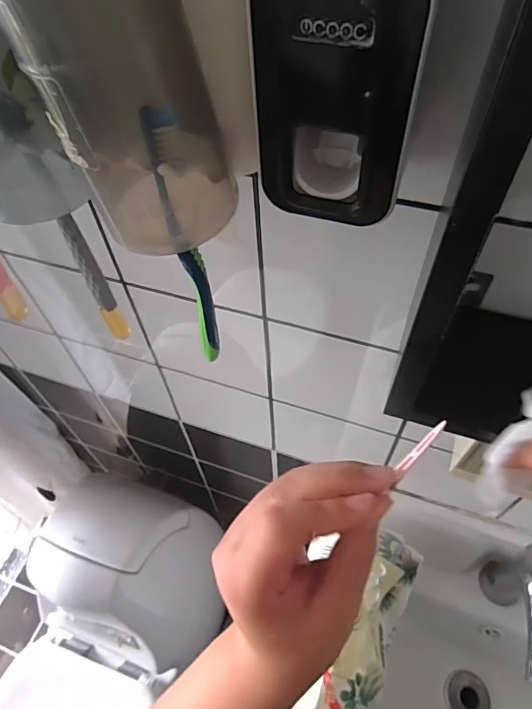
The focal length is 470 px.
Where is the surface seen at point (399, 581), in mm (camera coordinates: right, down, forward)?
(166, 282, 585)

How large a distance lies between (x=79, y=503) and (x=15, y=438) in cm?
27.3

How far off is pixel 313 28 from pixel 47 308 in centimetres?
51.3

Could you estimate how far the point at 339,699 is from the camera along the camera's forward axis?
49.5 cm

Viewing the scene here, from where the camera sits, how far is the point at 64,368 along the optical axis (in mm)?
860

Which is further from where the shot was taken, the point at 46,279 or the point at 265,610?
the point at 46,279

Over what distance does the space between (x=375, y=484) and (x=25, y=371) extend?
2.400 ft

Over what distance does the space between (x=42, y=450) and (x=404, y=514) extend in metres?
0.77

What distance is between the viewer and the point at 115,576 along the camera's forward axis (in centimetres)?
72.3

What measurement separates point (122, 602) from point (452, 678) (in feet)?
1.62

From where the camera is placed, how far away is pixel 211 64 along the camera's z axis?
0.673ft

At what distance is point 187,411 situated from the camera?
71.3cm

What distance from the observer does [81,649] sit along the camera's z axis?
952 mm

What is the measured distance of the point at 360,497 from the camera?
21.8 cm

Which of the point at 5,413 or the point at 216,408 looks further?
the point at 5,413

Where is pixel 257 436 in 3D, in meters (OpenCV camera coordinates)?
(-0.013, 0.122, 0.701)

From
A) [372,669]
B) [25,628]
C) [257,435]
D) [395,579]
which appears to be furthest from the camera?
[25,628]

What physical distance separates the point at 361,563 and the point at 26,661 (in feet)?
3.35

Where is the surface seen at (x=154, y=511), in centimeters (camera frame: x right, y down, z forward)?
(-19.1, 26.9, 80.5)

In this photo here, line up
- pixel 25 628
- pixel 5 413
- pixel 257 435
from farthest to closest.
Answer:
pixel 25 628
pixel 5 413
pixel 257 435

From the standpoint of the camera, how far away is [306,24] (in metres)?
0.17

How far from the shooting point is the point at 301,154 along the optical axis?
0.781 feet

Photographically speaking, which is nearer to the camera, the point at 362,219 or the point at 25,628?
the point at 362,219
